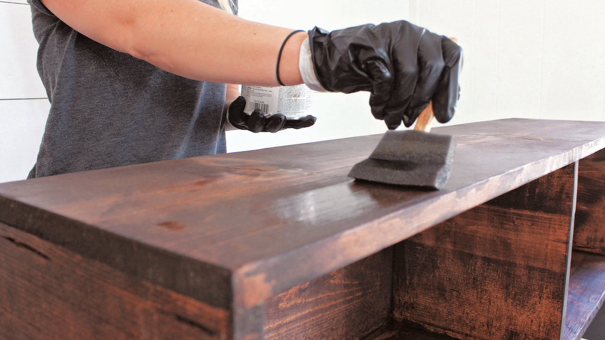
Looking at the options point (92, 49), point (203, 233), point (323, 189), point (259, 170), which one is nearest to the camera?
point (203, 233)

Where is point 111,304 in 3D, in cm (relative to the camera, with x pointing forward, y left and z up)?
(40, 16, -11)

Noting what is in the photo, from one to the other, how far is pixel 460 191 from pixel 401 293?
1.99 feet

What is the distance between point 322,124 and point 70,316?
2332 millimetres

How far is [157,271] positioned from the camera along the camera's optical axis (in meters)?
0.35

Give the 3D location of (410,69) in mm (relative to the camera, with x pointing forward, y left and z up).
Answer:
(573, -131, 122)

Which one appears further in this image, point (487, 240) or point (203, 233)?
point (487, 240)

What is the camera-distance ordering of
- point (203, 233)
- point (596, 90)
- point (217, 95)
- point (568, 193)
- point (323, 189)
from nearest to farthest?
1. point (203, 233)
2. point (323, 189)
3. point (568, 193)
4. point (217, 95)
5. point (596, 90)

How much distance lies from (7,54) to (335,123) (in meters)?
1.72

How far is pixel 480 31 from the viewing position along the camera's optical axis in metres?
2.96

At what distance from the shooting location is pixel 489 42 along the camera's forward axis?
2.92m

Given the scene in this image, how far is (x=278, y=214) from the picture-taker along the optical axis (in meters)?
0.44

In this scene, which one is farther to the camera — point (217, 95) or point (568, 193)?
point (217, 95)

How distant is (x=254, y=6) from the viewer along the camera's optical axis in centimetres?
226

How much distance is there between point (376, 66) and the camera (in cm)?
58

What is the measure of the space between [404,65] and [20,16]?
1.46 m

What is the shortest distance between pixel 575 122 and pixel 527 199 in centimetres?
69

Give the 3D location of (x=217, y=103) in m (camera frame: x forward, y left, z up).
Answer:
(1.27, 0.22, 0.18)

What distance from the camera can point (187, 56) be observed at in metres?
0.71

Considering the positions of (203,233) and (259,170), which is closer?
(203,233)

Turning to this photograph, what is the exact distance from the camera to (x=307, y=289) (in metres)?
0.91

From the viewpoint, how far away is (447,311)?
39.8 inches

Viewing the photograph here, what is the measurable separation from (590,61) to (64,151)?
262 centimetres
